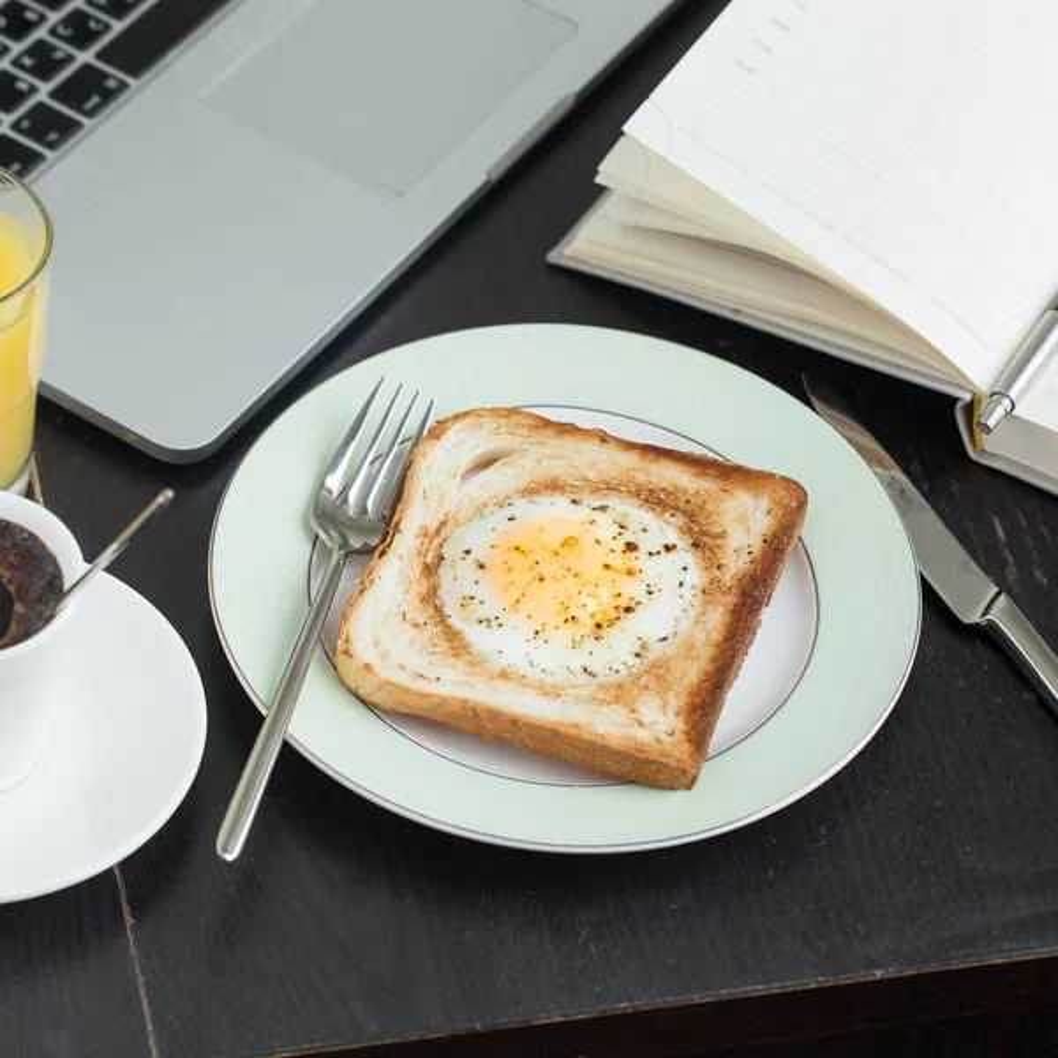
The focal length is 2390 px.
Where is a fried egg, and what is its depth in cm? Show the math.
Position in the image: (568, 586)
Edges: (439, 586), (697, 586)
Apparent size = 697 - 439 = 258 px
Actual size ≈ 8.0 cm
Depth = focal length × actual size / apparent size = 2390 × 8.0 / 258 = 74.1 cm
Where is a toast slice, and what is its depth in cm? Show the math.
Position in the image: (586, 579)
Edges: (350, 600), (776, 582)
Apparent size = √((776 - 350)² + (600 - 582)²) = 426 px
Actual size ≈ 13.2 cm
Depth = focal length × actual size / apparent size = 2390 × 13.2 / 426 = 74.1 cm
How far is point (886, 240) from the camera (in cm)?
83.3
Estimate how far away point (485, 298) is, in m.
0.880
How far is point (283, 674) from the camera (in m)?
0.704
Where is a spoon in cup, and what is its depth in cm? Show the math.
Position in the image: (115, 547)
Edges: (55, 612), (170, 489)
Apparent size = √((170 - 55)² + (612 - 489)²) = 168 px
Actual size ≈ 4.6 cm
Depth = focal length × actual size / apparent size = 2390 × 4.6 / 168 = 65.4 cm
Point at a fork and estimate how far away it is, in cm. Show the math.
Position in the image: (344, 538)
Edges: (224, 859), (401, 387)
Apparent size = √((401 - 224)² + (859 - 387)²) = 504 px
Actual size ≈ 16.0 cm
Depth = focal length × actual size / apparent size = 2390 × 16.0 / 504 = 75.9 cm
